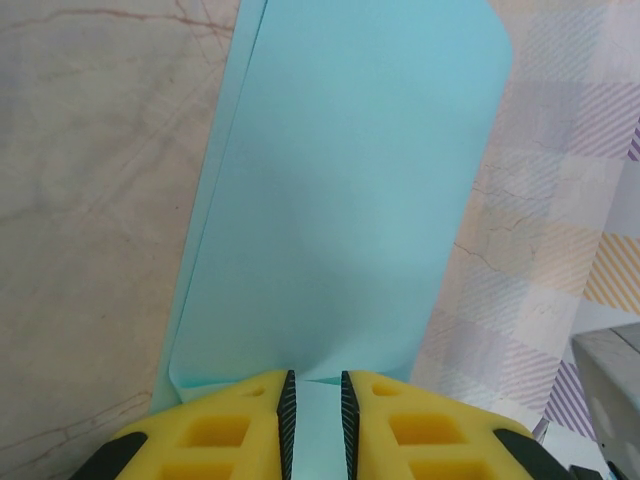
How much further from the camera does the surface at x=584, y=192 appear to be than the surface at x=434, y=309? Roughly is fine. 6 in behind.
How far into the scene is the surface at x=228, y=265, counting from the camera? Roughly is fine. The surface at x=228, y=265 sits about 3 in away.
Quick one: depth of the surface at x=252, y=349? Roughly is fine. About 3 in from the camera.
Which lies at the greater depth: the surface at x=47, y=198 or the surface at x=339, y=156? The surface at x=339, y=156 is farther.
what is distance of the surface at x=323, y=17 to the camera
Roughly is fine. About 3 in.
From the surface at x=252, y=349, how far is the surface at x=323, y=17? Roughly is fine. Just about 3 in.
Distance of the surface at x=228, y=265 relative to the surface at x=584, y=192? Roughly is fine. 13 in or so.
